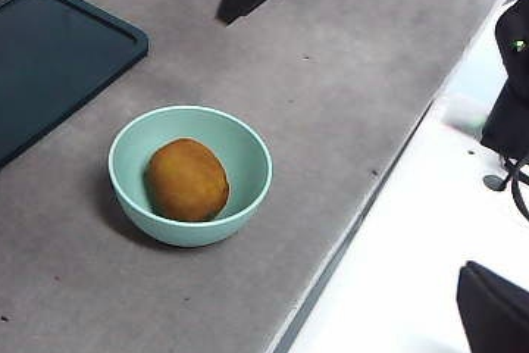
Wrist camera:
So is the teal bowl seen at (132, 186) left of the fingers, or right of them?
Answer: left
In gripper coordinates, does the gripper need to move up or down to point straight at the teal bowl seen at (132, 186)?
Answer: down
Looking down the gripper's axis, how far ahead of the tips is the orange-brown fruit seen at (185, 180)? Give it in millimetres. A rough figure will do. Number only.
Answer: 338
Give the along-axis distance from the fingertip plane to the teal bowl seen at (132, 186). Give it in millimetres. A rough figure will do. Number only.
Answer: 358
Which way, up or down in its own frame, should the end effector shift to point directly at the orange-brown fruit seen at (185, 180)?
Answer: down
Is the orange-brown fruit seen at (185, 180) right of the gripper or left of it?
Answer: left
